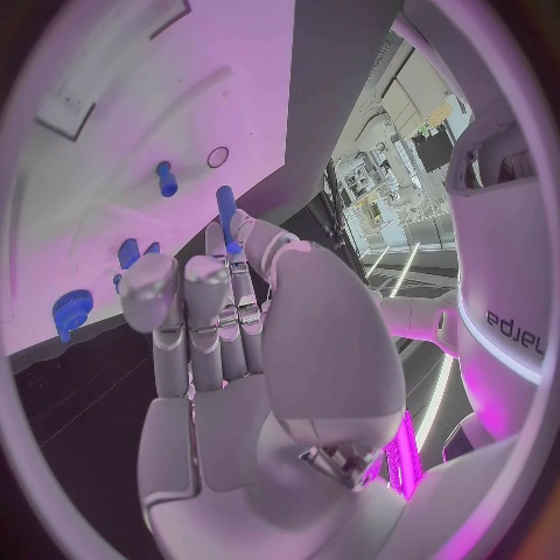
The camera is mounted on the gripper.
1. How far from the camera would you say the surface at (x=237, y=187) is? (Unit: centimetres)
20.1cm from the camera.
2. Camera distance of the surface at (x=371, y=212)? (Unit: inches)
Close to 109.1in.
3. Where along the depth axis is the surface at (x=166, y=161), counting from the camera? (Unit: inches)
It's roughly 3.6in from the lens.
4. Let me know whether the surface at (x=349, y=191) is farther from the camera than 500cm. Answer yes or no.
No
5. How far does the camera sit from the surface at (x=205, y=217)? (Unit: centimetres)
21.2cm or so.
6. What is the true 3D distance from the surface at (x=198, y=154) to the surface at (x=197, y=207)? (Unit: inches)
~2.9in
